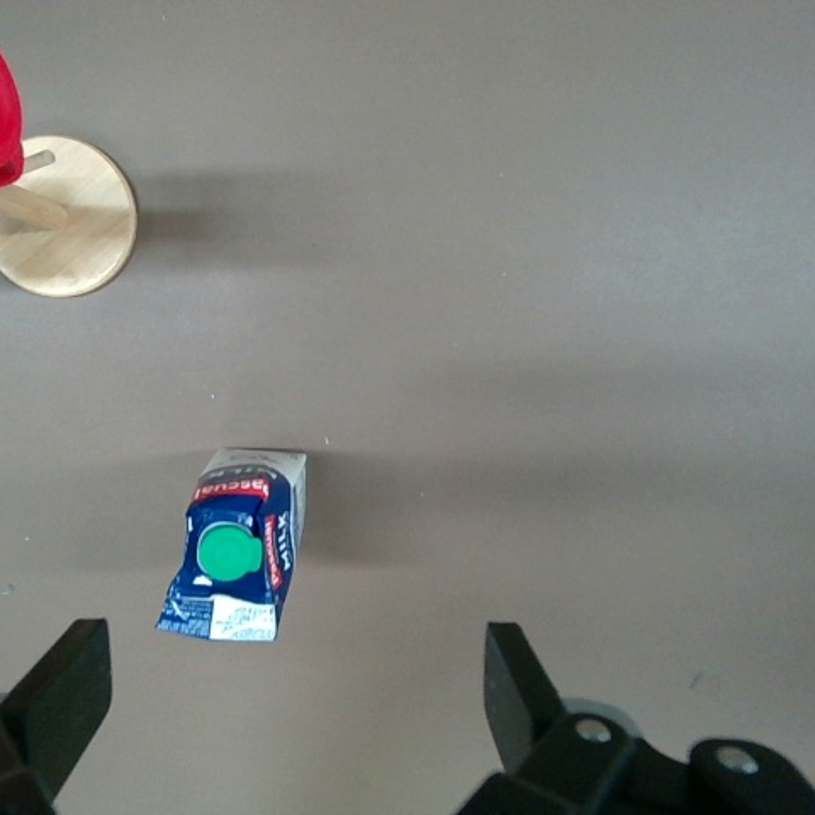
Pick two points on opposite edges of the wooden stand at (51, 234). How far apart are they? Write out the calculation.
Real size ≈ 12.5 cm
Edges: (15, 284), (108, 158)
Size in the image = sqrt((108 - 15)^2 + (284 - 158)^2) = 157 px
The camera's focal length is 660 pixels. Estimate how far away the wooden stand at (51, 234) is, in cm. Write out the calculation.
Depth = focal length * real size / size in the image = 660 * 12.5 / 157 = 52.5 cm
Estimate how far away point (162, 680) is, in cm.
59.3
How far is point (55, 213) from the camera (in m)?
0.50
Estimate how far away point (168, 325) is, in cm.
54.5
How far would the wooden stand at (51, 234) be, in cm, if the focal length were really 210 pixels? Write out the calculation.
Depth = focal length * real size / size in the image = 210 * 12.5 / 157 = 16.7 cm
